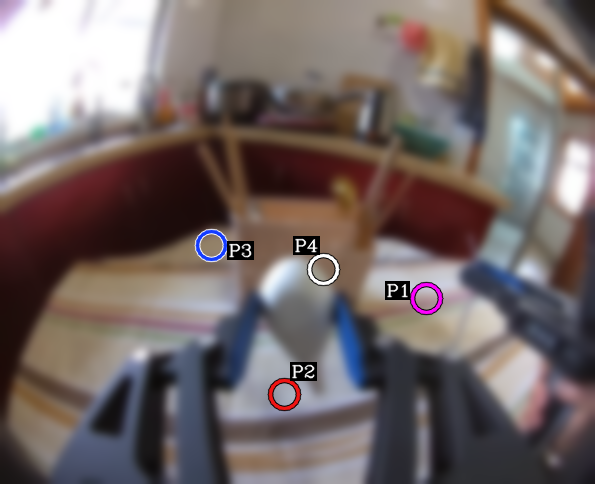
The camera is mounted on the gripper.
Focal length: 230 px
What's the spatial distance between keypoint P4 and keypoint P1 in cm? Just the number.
24.0
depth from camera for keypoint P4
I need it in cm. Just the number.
28.0
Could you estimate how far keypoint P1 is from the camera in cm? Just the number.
37.1
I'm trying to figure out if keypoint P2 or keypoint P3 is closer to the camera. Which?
keypoint P2
